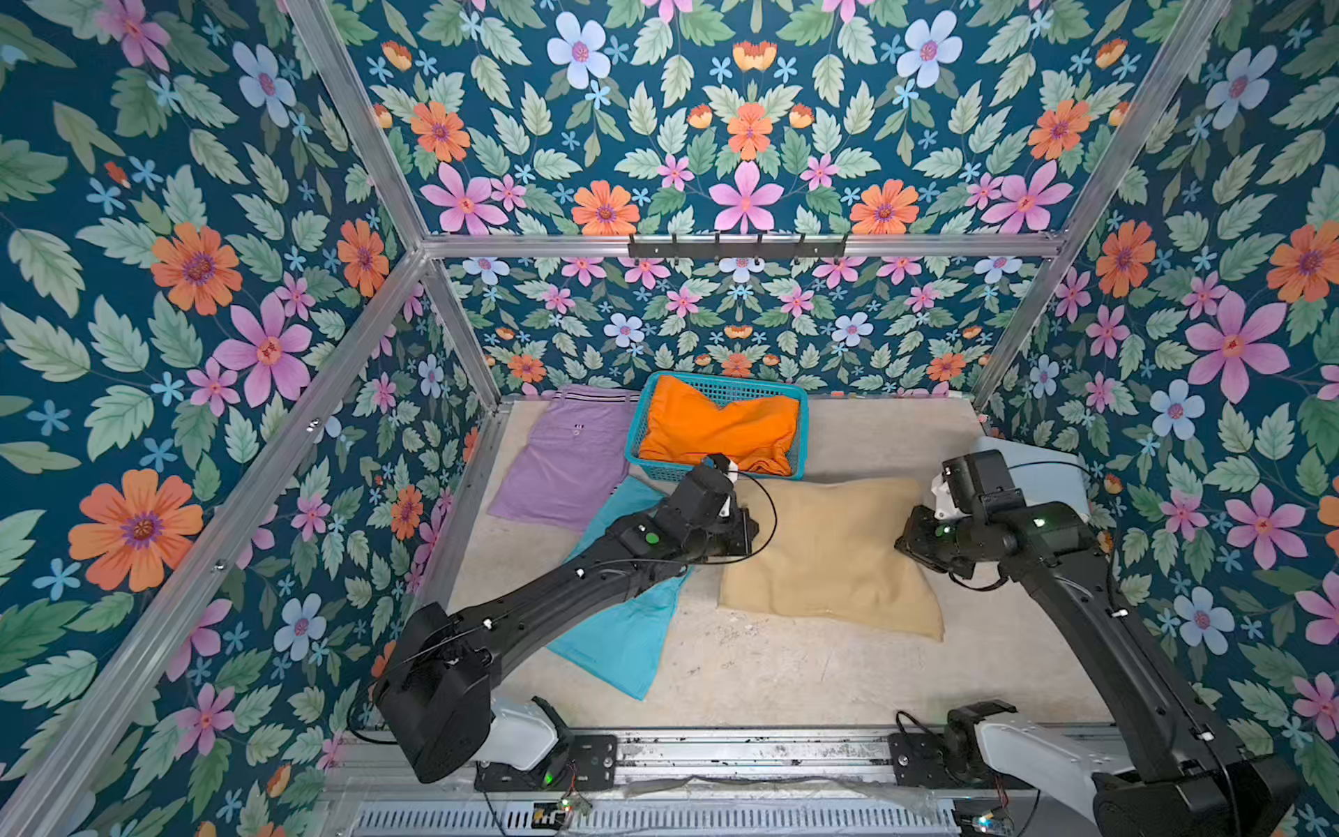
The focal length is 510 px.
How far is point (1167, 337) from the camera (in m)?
0.765
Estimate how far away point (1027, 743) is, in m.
0.568
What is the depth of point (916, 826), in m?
0.708
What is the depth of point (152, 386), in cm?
52.3
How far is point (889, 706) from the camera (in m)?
0.804
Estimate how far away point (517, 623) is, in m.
0.459
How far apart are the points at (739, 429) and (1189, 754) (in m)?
0.826
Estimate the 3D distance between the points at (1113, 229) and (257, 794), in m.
1.499
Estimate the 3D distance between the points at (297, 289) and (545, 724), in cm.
66.8
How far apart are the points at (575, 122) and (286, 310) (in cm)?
49.7
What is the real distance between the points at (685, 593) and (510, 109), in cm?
84.0
